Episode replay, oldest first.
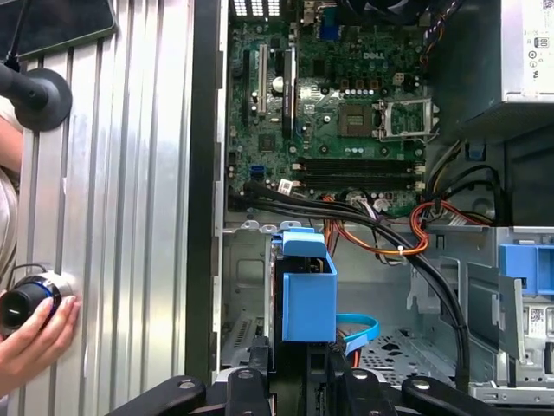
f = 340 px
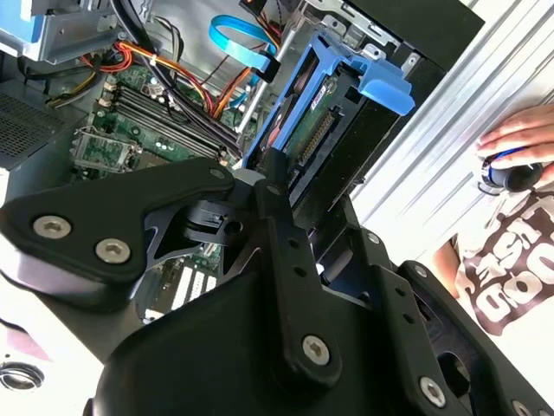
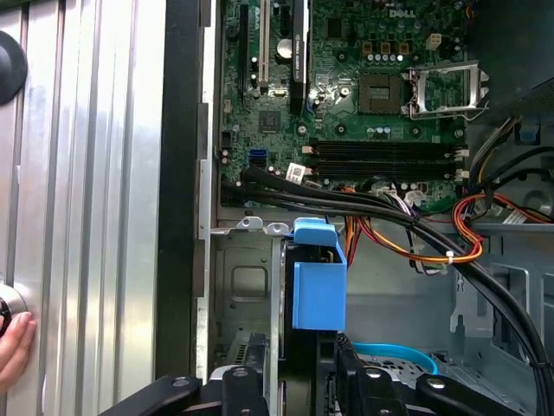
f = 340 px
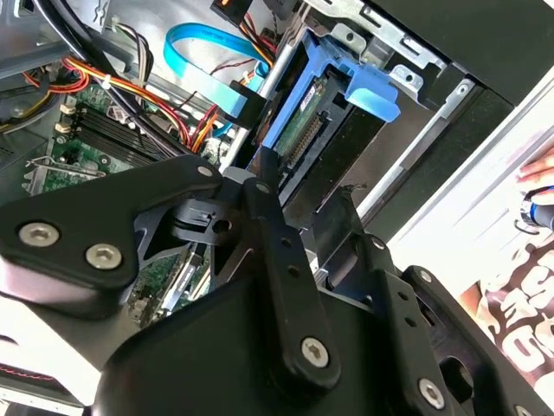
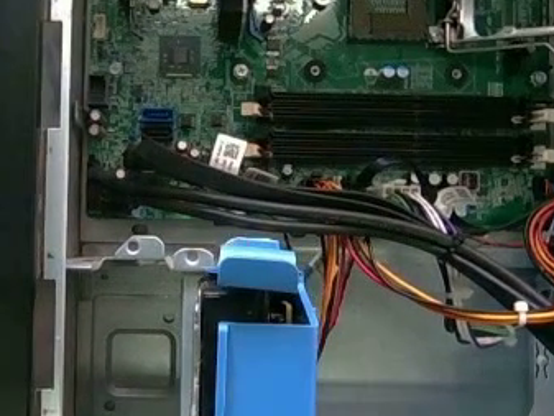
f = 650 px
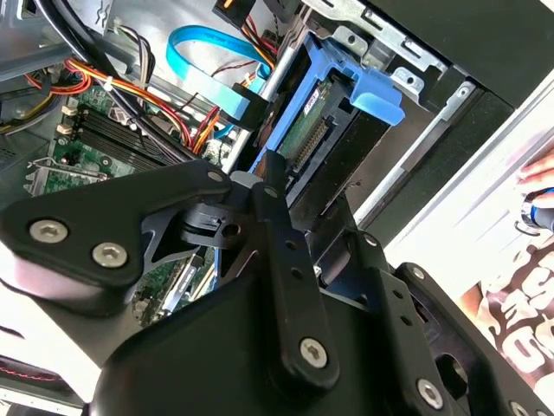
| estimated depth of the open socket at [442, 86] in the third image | 13.5 inches |
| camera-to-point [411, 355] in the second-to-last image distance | 14.4 inches |
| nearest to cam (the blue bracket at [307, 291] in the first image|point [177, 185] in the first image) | The blue bracket at [307, 291] in the first image |
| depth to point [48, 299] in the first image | 16.1 inches |
